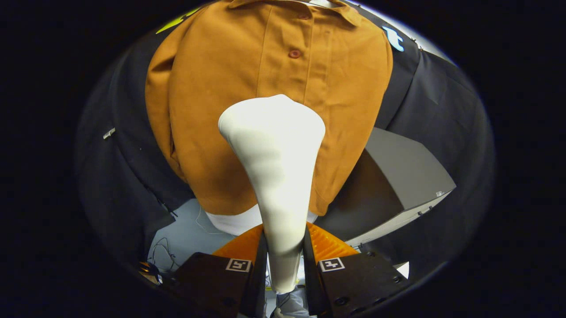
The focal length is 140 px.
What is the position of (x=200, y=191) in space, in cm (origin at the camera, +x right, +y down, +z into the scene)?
(-17.8, 6.2, 26.0)

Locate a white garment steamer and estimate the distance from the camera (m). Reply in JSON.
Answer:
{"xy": [276, 176], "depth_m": 0.103}

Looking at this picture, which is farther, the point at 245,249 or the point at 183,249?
the point at 183,249

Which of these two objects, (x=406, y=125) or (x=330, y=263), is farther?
(x=406, y=125)

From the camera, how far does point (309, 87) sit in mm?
176

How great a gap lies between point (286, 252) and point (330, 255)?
41 mm

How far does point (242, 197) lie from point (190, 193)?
1.258m

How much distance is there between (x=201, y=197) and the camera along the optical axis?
0.276 meters

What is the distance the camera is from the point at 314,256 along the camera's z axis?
3.01 inches

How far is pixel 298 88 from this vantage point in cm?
17.5

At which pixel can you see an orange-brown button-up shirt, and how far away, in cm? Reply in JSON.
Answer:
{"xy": [230, 68], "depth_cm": 13.4}

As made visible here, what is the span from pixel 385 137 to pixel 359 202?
25.7 cm

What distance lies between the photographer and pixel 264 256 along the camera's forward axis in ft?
0.260

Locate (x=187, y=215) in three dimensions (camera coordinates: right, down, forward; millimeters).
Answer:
(-969, 567, 1096)

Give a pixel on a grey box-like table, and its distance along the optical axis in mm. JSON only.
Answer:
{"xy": [407, 176], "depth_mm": 233}

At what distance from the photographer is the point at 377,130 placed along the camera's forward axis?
38.3cm

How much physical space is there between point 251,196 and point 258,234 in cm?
18.1

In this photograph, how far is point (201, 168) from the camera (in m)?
0.220

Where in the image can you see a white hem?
(235, 220)

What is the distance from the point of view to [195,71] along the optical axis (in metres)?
0.117
